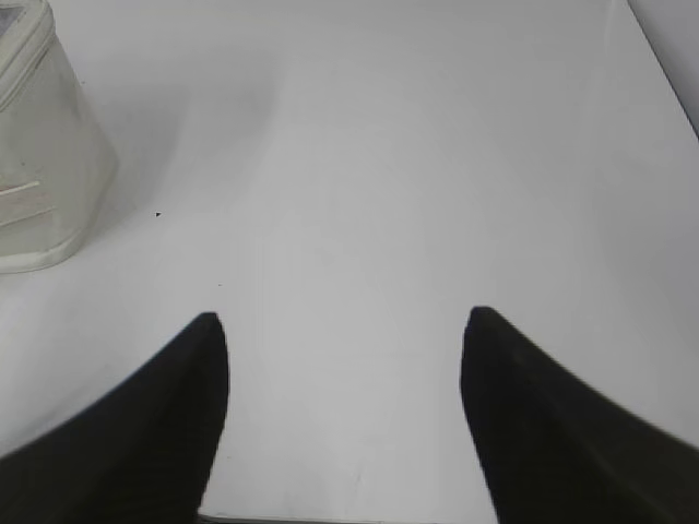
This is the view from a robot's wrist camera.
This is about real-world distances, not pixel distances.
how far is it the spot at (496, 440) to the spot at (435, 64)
Roughly 526 mm.
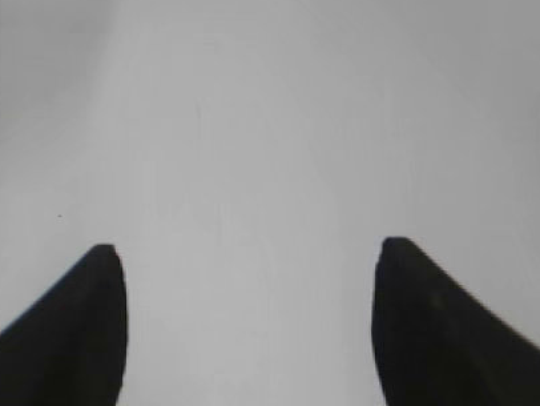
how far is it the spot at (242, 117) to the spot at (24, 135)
Roughly 148 mm.
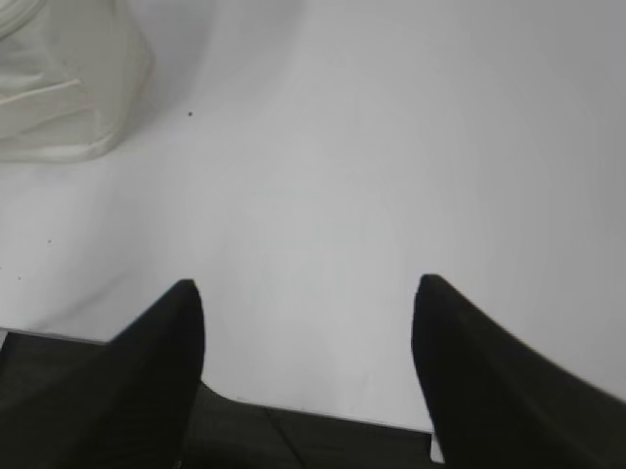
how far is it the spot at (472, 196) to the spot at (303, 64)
Roughly 194 mm.
